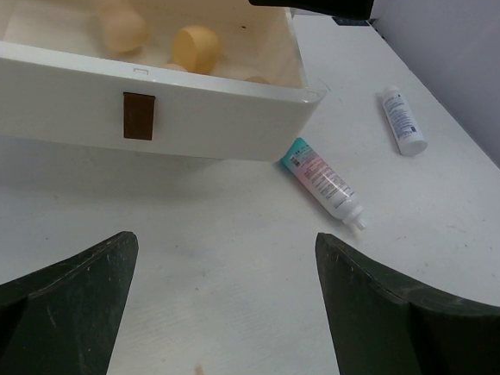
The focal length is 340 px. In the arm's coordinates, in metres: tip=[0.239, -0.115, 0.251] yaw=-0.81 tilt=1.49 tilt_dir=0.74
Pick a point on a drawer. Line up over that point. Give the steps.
Drawer: at (45, 80)
Where the gripper would land: (162, 347)
Offset right in the picture ≈ -0.110 m
Offset up in the picture ≈ 0.106 m
Picture right, in the arm's axes = (cos(yaw), sin(yaw)) = (cos(-0.81), sin(-0.81)) = (0.689, -0.724)
Picture up, in the arm's axes = (-sin(yaw), cos(yaw)) = (0.724, 0.689)
Move = offset right * picture right + offset up * picture up = -0.110 * (0.689, -0.724) + 0.106 * (0.724, 0.689) = (0.001, 0.153) m
New position = tip + move = (0.239, -0.115) + (0.001, 0.153) = (0.240, 0.038) m
Distance to move = sqrt(0.001^2 + 0.153^2) = 0.153 m
Lined up to begin with (within 0.02 m)? 0.153 >= 0.02, so no
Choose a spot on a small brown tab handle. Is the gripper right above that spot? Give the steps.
Small brown tab handle: at (138, 106)
Where the gripper would land: (162, 347)
Offset right in the picture ≈ -0.054 m
Offset up in the picture ≈ 0.108 m
Picture right, in the arm's axes = (cos(yaw), sin(yaw)) = (cos(-0.81), sin(-0.81)) = (0.689, -0.724)
Picture up, in the arm's axes = (-sin(yaw), cos(yaw)) = (0.724, 0.689)
Move = offset right * picture right + offset up * picture up = -0.054 * (0.689, -0.724) + 0.108 * (0.724, 0.689) = (0.041, 0.114) m
New position = tip + move = (0.239, -0.115) + (0.041, 0.114) = (0.280, -0.001) m
Distance to move = sqrt(0.041^2 + 0.114^2) = 0.121 m
Lined up (within 0.02 m)? 0.121 >= 0.02, so no
